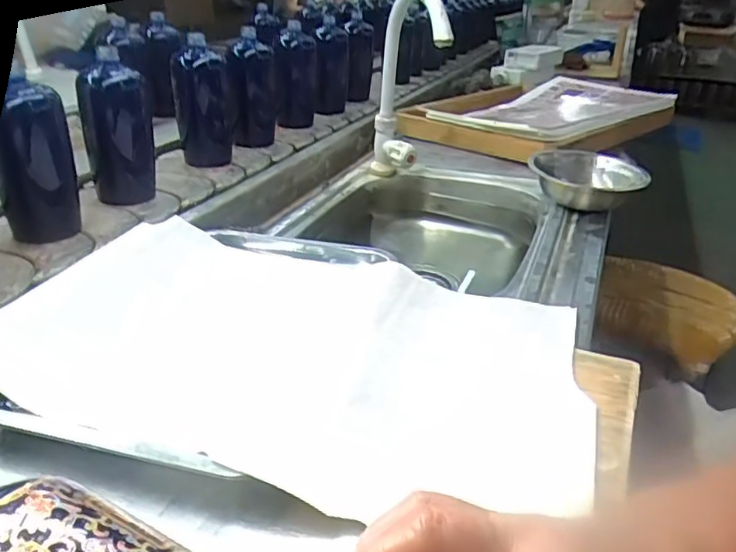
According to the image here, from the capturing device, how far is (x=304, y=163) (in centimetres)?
101.7

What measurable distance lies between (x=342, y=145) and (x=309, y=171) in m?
0.18

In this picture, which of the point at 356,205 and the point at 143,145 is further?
the point at 356,205

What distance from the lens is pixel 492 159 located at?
1089 mm

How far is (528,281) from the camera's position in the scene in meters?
0.66

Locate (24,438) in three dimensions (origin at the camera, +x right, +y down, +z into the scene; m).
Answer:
(-0.248, 0.117, 0.429)

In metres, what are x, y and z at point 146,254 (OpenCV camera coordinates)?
(-0.247, -0.024, 0.666)

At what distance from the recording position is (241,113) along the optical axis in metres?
1.07

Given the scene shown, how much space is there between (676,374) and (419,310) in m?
0.66

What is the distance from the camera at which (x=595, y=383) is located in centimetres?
48.3

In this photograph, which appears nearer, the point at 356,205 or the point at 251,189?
the point at 251,189

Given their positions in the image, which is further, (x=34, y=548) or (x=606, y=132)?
(x=606, y=132)

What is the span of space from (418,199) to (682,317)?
52.0 centimetres

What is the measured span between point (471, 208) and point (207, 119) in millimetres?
461

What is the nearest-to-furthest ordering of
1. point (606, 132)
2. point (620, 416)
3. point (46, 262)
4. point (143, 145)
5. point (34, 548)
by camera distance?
point (34, 548) < point (620, 416) < point (46, 262) < point (143, 145) < point (606, 132)

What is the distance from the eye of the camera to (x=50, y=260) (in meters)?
0.65

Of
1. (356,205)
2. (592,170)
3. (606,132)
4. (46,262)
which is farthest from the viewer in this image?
(606,132)

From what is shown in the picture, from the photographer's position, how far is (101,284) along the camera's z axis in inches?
24.90

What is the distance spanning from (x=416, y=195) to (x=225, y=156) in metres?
0.33

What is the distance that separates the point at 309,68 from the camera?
1229 millimetres

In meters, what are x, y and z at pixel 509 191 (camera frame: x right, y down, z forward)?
(0.229, -0.138, 0.968)

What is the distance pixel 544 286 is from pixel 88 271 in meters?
0.49

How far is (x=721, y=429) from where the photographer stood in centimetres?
97.1
